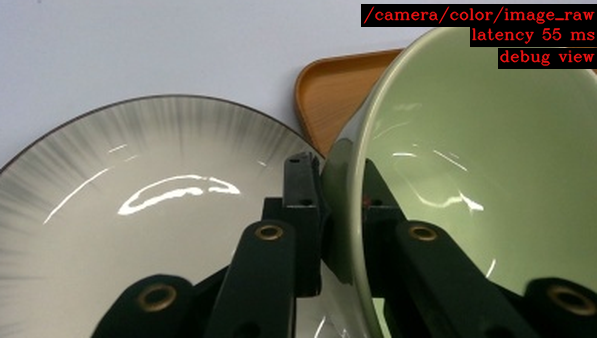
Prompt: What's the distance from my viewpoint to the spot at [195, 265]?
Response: 17.2 centimetres

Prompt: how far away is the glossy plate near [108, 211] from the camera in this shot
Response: 16.4 centimetres

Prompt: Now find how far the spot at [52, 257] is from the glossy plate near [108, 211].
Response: 3.0 centimetres

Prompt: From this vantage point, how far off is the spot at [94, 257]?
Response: 15.8 centimetres

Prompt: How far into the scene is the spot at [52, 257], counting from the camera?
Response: 15.0 centimetres

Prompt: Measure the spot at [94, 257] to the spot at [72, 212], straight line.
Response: 2.4 centimetres

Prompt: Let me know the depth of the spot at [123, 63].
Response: 19.8 centimetres

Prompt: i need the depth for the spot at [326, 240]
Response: 8.7 centimetres

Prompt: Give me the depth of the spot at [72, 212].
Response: 15.7 centimetres

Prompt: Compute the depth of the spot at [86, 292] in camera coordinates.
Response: 15.3 centimetres

